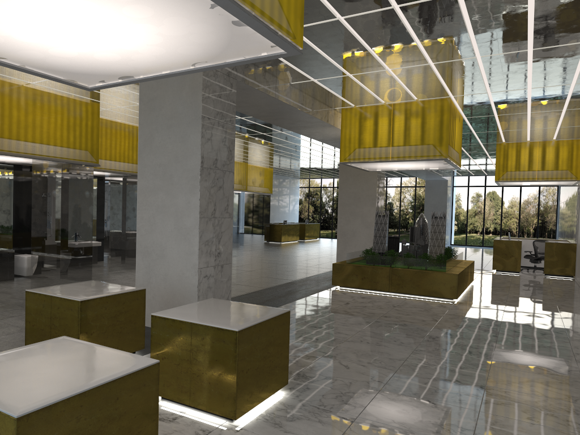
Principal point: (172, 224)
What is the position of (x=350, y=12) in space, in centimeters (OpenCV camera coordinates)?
(300, -357, 811)

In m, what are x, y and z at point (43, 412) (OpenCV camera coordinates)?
(-0.89, 1.29, 3.33)

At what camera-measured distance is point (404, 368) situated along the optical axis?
26.1 ft

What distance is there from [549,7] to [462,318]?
722cm

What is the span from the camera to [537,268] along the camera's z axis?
2250 centimetres

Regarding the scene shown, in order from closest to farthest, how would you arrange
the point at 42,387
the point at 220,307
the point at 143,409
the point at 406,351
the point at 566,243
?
the point at 42,387, the point at 143,409, the point at 220,307, the point at 406,351, the point at 566,243

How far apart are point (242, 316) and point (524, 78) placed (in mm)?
10502

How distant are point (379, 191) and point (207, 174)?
1392 cm

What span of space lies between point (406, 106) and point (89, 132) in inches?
383

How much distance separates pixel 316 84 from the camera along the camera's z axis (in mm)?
12759

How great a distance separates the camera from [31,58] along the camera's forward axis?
5.35 metres

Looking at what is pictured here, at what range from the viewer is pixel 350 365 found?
805 cm

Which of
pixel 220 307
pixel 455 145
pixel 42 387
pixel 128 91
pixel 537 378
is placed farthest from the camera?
pixel 455 145

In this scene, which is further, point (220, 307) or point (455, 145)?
point (455, 145)

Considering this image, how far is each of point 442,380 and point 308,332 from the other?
306 centimetres

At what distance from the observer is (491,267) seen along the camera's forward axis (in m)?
24.0

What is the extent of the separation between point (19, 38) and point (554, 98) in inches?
601

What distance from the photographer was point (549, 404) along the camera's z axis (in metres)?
6.55

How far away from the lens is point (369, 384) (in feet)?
23.5

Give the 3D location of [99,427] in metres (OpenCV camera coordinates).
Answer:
(-0.57, 1.59, 3.78)

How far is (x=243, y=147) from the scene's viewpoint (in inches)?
1017

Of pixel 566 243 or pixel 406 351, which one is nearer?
pixel 406 351

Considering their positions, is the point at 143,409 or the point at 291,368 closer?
the point at 143,409
